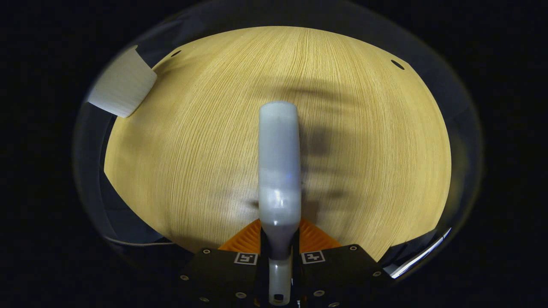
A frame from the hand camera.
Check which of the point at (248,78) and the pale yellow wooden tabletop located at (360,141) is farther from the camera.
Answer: The point at (248,78).
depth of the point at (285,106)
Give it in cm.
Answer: 11 cm.
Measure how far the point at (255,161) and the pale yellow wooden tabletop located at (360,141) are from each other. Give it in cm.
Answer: 13 cm.
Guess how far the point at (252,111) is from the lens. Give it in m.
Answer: 0.16 m.
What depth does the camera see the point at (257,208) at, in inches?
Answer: 6 in.
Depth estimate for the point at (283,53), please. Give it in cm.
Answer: 17 cm.
